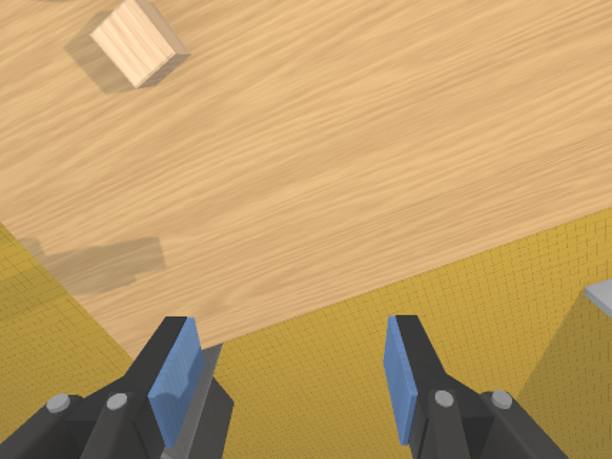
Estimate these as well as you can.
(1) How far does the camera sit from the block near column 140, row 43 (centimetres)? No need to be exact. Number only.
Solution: 18
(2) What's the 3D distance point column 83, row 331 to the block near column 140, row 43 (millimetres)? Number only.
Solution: 1546
